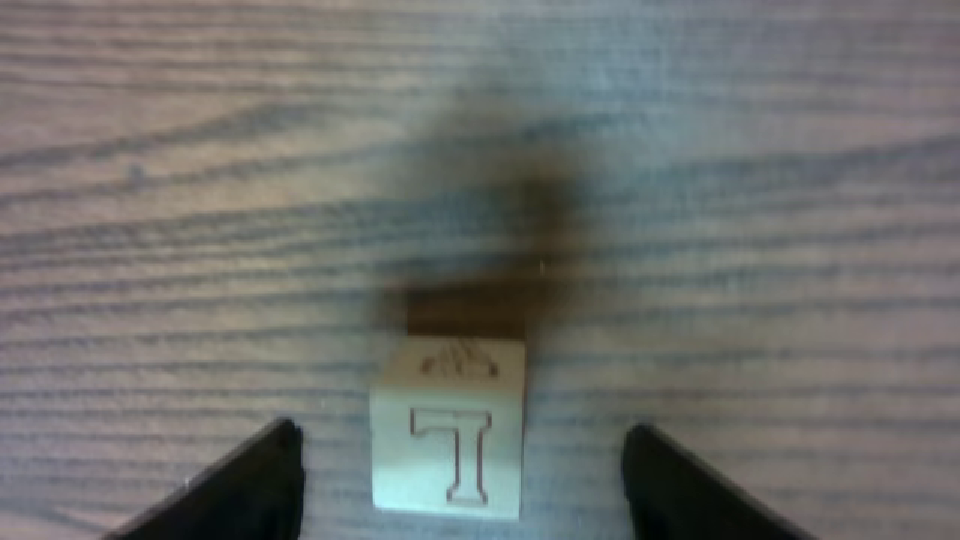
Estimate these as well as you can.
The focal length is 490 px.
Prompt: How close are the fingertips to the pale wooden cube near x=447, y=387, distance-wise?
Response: The fingertips are 1.3 cm from the pale wooden cube.

